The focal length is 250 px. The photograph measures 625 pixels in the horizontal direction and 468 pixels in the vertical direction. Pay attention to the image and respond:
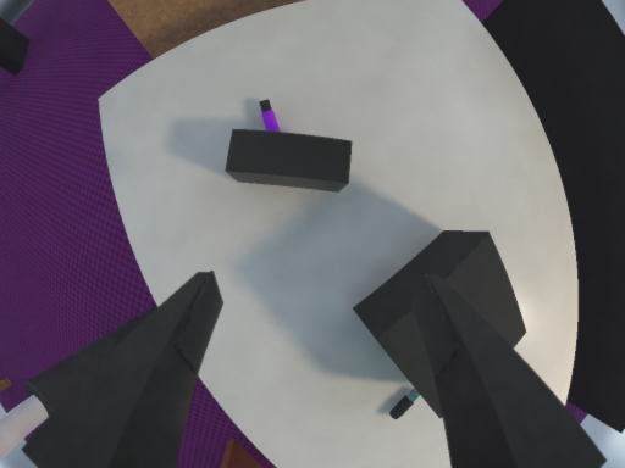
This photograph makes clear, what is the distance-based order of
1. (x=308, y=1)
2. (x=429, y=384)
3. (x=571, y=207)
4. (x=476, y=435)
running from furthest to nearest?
(x=571, y=207) → (x=308, y=1) → (x=429, y=384) → (x=476, y=435)

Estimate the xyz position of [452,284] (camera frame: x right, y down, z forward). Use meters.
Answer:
(0.089, 0.032, 0.139)

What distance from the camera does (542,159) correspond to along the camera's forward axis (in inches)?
8.41

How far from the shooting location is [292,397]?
194 millimetres

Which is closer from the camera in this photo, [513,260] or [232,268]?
[232,268]

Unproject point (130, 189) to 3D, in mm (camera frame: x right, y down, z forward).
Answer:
(-164, -40, 179)

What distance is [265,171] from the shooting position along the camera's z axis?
149 millimetres

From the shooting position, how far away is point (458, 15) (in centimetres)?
20.2

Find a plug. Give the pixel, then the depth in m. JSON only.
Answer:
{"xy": [269, 116], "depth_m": 0.176}

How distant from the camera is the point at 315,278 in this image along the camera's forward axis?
193 millimetres

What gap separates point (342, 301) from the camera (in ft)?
0.641

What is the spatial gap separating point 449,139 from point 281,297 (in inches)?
8.30

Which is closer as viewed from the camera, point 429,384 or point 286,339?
point 429,384

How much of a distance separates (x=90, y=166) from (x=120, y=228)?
383mm

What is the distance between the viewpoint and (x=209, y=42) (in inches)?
7.13

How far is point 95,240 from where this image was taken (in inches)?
32.98

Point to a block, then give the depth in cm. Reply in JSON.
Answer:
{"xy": [289, 160], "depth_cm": 15.0}

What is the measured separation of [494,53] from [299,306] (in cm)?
39.8

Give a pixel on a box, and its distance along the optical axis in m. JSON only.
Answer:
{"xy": [468, 276], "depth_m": 0.140}

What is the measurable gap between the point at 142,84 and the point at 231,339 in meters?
0.261
